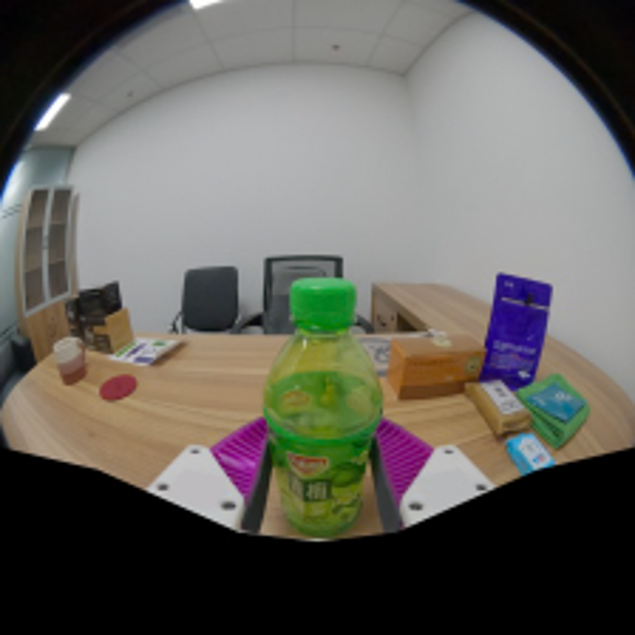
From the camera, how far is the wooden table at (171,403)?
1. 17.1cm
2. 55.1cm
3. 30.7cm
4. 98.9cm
3. 30.7cm
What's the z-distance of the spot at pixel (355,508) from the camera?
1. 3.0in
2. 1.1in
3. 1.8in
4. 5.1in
4. 5.1in
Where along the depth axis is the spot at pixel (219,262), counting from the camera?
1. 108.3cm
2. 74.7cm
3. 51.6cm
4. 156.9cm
4. 156.9cm
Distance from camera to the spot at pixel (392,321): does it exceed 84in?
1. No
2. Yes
1. No
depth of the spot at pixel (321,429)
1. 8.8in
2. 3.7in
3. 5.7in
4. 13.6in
2. 3.7in
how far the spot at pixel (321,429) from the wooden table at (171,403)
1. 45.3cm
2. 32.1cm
2. 32.1cm
